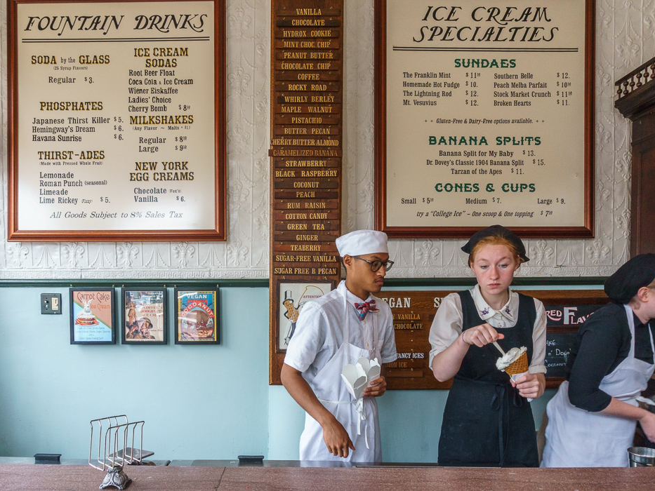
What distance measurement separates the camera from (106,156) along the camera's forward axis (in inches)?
110

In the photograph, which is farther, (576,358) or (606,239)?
(606,239)

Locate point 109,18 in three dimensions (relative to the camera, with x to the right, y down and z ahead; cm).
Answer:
(-139, -145, 279)

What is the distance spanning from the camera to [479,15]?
9.28 feet

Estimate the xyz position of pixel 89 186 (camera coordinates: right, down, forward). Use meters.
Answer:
(-1.52, -0.38, 2.80)

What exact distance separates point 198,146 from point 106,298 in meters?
1.13

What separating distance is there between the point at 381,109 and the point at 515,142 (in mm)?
891

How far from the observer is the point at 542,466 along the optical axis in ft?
6.84

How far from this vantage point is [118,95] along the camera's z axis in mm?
2800

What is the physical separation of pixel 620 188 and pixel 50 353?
384 centimetres

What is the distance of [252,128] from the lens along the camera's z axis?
9.30ft

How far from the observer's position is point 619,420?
1.82 meters

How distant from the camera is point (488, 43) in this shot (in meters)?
2.83

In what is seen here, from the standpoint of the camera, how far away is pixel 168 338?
2820mm

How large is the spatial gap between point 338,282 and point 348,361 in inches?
36.3

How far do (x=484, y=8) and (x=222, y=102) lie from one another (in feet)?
5.81

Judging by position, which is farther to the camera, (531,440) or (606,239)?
(606,239)

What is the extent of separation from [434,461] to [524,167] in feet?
6.48

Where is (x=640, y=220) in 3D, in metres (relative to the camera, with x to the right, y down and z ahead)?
(1.95, -0.15, 2.76)

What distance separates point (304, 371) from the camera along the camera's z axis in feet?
5.79
